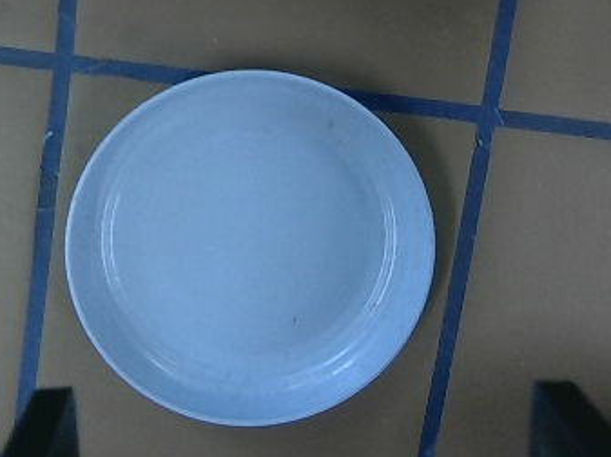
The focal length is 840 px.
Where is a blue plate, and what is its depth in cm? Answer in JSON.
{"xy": [252, 233], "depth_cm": 47.9}
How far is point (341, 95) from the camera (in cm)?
44.5
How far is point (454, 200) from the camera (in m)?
0.481
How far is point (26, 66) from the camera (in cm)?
46.9
